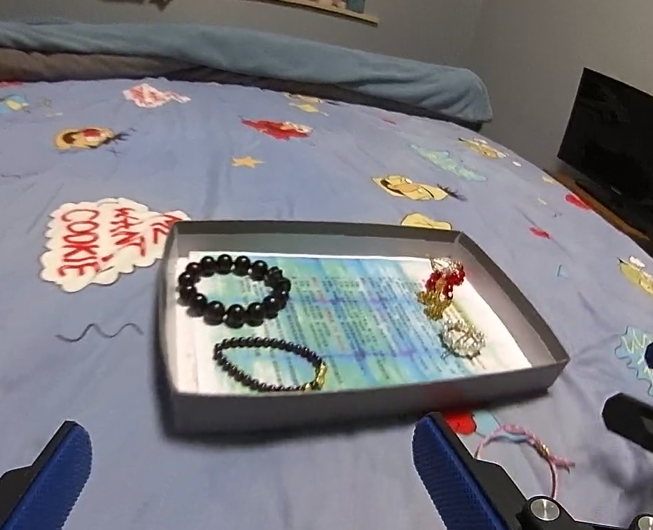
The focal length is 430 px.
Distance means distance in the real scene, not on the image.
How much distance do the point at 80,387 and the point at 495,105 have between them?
247.7 cm

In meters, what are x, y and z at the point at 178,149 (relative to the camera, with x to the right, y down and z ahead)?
(-0.207, -0.170, 0.576)

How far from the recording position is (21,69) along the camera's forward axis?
0.79 metres

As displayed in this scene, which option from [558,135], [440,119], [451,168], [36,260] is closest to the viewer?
[36,260]

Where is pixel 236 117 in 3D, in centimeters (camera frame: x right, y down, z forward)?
(-16.4, -28.8, 77.9)

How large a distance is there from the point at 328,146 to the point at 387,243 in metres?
0.36

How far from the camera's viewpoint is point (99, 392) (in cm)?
21.7

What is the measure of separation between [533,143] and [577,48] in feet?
1.82

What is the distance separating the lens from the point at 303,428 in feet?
0.78

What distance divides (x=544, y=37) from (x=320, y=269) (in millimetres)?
2157

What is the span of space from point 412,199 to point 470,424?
0.39 meters

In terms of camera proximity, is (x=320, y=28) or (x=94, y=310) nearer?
(x=94, y=310)

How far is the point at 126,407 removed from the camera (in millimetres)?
216

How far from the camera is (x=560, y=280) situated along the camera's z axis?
0.50 metres

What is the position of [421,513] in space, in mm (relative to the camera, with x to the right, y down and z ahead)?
(57, 132, 201)

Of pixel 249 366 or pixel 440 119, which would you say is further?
pixel 440 119

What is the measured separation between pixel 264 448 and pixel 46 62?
107.5 centimetres

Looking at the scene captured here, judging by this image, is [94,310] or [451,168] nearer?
[94,310]

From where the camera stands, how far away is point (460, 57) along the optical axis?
94.84 inches

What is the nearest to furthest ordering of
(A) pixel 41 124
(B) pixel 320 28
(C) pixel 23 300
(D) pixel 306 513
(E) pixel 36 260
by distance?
(D) pixel 306 513, (C) pixel 23 300, (E) pixel 36 260, (A) pixel 41 124, (B) pixel 320 28

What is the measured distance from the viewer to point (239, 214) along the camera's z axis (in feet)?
1.45

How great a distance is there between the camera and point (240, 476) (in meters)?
0.20

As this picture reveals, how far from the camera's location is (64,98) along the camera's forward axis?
0.70 metres
